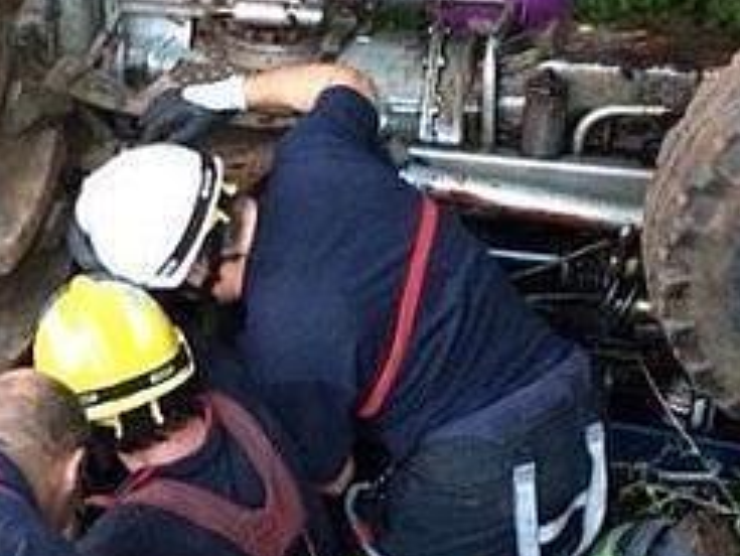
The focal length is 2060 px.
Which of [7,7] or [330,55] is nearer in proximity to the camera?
[7,7]

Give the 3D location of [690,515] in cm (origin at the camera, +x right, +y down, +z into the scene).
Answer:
(61, 46, 402)

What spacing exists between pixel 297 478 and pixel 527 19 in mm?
1224

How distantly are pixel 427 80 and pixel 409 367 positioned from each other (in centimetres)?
60

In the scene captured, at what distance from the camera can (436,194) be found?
13.0 feet

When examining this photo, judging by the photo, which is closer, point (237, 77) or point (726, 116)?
point (726, 116)

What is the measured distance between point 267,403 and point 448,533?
1.48 ft

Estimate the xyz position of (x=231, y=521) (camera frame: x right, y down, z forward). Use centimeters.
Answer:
(-24, 42, 359)

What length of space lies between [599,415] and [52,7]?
138cm

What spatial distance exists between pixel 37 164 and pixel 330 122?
58 cm

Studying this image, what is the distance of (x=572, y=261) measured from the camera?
416cm

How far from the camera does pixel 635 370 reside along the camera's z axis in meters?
4.30

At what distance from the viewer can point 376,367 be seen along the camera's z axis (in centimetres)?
382

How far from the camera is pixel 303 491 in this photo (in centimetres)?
379

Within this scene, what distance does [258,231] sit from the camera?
3.81 meters

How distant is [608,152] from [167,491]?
1094 millimetres

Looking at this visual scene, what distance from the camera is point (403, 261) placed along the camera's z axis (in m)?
3.76

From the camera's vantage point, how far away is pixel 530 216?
12.9 feet

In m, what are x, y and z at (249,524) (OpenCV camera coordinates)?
(-0.21, 0.43, 3.62)

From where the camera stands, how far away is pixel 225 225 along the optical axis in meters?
3.76
